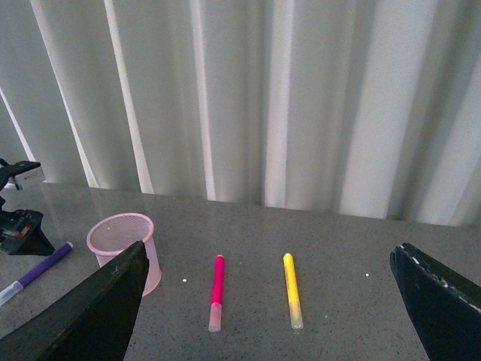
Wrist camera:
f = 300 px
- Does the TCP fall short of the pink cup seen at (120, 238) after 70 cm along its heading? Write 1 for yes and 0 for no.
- 0
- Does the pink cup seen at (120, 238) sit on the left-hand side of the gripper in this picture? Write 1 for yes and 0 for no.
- 1
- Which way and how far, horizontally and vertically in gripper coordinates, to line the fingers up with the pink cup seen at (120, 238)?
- left 19.0 cm and down 22.6 cm
